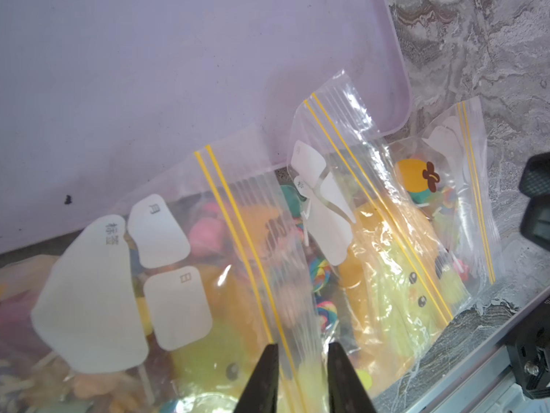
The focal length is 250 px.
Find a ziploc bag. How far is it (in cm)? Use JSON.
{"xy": [386, 254], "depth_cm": 15.8}
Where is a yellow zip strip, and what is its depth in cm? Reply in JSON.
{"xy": [449, 318], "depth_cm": 18.4}
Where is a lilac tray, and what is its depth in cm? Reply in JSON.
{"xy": [96, 88], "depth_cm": 14.5}
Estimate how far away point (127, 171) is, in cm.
14.9
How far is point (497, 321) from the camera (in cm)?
26.5
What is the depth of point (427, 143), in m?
0.200
